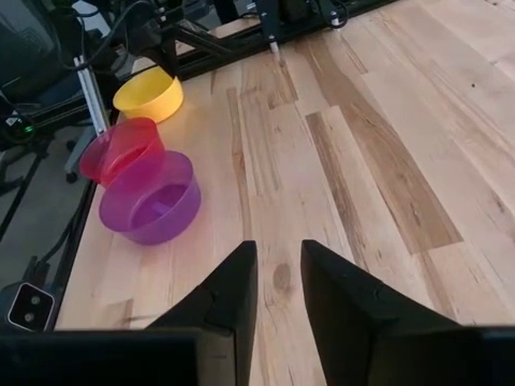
Along the tool axis, the purple bowl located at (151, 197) sits beyond the tool tip by 33cm.
To bring the tool in line with the purple bowl, nudge it left.
